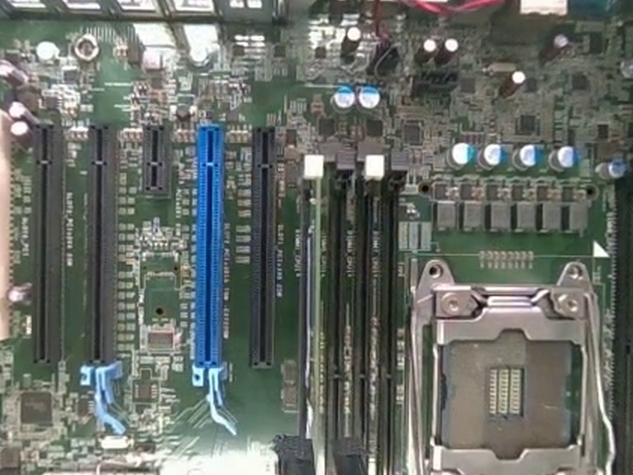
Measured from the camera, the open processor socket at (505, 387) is 0.232 metres away.
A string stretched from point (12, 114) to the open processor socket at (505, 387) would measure 0.214 metres.
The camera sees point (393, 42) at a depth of 0.220 metres.
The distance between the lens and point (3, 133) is 0.218 metres.
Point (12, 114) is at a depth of 0.215 metres.
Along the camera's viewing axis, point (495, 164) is 0.232 metres out.
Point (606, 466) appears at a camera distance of 0.230 metres.
